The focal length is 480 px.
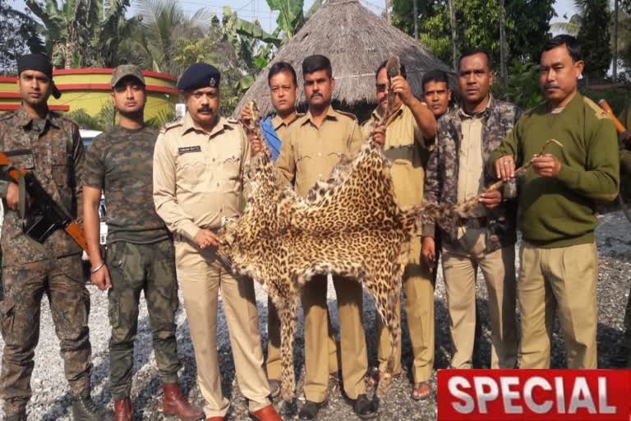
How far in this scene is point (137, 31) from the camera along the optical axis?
25750mm

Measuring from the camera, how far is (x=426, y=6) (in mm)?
21484

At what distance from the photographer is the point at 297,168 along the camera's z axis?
11.4 feet

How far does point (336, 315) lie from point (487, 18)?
16506mm

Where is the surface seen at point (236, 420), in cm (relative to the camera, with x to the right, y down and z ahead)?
(-58, 154, 354)

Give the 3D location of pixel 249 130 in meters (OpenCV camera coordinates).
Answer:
(-0.43, -0.52, 3.12)

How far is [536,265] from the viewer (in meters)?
3.02

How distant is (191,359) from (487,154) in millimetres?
3224

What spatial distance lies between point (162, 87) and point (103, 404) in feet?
55.7

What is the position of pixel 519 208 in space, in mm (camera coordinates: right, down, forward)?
(1319, -13, 3111)

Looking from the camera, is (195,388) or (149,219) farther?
(195,388)

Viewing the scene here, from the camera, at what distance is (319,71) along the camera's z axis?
3.29 metres

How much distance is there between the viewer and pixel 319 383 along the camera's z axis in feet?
11.4

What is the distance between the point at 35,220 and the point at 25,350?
868mm

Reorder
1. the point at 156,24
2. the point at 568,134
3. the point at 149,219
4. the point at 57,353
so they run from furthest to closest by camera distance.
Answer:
the point at 156,24, the point at 57,353, the point at 149,219, the point at 568,134

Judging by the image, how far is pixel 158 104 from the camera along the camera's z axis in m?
19.3

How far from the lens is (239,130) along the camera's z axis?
11.0 ft

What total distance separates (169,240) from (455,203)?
2.05m

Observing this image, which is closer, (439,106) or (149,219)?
(149,219)

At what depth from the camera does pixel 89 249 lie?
3295 mm

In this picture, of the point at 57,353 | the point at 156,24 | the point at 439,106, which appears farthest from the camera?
the point at 156,24

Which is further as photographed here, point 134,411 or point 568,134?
point 134,411

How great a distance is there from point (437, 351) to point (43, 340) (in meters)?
4.12
